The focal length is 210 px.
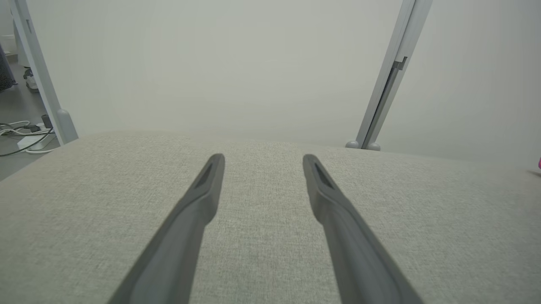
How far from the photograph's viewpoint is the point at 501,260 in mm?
180

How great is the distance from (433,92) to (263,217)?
64.7 centimetres

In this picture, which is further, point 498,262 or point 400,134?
point 400,134

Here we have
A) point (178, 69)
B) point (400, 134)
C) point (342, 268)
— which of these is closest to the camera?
point (342, 268)

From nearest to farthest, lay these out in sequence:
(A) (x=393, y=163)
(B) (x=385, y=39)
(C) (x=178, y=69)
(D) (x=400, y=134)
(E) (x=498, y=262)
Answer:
(E) (x=498, y=262) → (A) (x=393, y=163) → (B) (x=385, y=39) → (C) (x=178, y=69) → (D) (x=400, y=134)

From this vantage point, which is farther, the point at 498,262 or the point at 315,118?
the point at 315,118

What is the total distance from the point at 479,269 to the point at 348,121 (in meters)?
0.510

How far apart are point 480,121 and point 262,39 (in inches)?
27.67

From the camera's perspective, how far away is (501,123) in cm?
61.9

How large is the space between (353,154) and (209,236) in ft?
0.851

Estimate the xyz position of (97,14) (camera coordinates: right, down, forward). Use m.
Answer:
(-0.455, -0.351, 0.523)

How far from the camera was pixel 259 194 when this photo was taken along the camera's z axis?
0.235m

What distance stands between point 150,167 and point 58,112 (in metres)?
0.740

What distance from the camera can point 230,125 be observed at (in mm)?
671

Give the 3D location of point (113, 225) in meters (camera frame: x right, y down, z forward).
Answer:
(-0.144, 0.072, 0.186)

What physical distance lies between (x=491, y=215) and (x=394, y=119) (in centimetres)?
45.1

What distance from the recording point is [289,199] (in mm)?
231

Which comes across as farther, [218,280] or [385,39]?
[385,39]

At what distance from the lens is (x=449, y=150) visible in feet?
2.226

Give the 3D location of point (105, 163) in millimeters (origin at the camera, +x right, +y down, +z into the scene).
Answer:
(-219, 22, 271)

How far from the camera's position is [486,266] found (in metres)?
0.174

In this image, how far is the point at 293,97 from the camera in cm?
61.2

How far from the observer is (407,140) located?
2.197 feet
